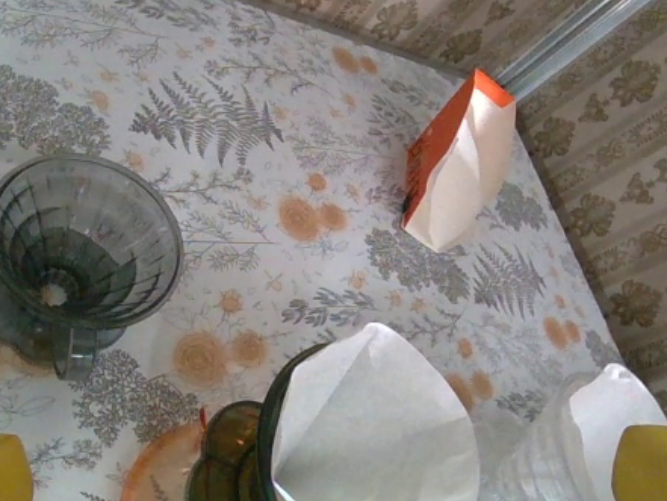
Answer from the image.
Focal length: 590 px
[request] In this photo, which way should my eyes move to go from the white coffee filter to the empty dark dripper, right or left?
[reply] left
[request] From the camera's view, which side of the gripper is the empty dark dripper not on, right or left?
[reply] right
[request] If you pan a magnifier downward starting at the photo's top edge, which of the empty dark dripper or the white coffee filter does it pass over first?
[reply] the empty dark dripper
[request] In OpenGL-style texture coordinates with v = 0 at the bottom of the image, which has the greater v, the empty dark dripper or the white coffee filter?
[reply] the empty dark dripper
